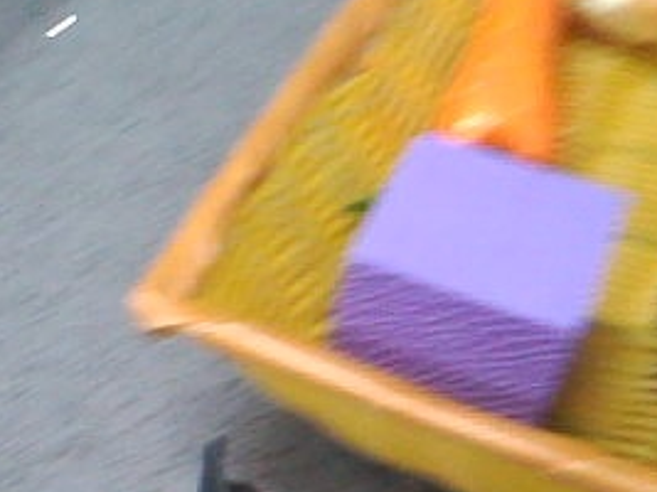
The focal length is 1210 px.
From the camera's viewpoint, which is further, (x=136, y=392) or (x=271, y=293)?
(x=136, y=392)

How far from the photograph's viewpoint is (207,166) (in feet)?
1.50

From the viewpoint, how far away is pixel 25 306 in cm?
39.5

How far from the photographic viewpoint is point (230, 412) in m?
0.37

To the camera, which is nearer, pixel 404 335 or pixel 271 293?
pixel 404 335

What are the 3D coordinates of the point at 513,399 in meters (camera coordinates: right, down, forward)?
(0.047, 0.039, 0.320)

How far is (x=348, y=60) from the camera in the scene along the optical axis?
411 mm

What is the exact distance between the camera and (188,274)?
31.5 centimetres

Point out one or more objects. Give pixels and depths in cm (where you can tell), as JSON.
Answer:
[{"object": "yellow basket", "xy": [424, 380]}, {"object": "purple block", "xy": [478, 271], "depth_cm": 31.5}]

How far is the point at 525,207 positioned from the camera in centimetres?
33.6

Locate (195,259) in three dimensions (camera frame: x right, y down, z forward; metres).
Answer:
(-0.035, 0.004, 0.319)

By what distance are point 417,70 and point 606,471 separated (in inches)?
8.02

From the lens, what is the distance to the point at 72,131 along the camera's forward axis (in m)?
0.47

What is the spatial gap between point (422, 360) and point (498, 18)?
0.17 metres

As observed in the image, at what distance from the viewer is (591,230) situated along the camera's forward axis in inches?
13.08

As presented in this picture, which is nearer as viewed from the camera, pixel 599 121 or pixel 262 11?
pixel 599 121

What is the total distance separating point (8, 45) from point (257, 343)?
26.8cm

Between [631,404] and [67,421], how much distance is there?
16.6 cm
